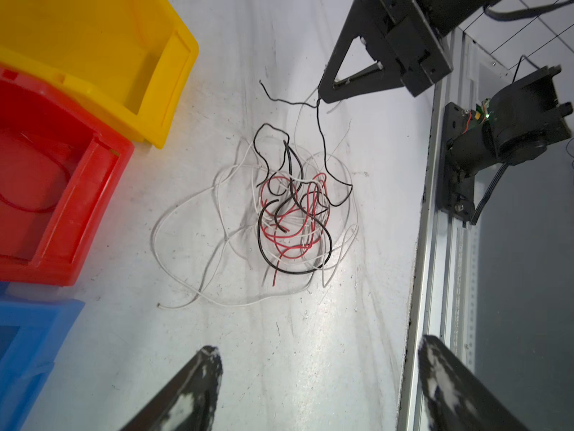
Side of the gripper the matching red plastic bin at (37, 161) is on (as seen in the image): left
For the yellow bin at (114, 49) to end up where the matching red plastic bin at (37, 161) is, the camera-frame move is 3.6 centimetres to the left, 11.3 centimetres down and 3.8 centimetres back.
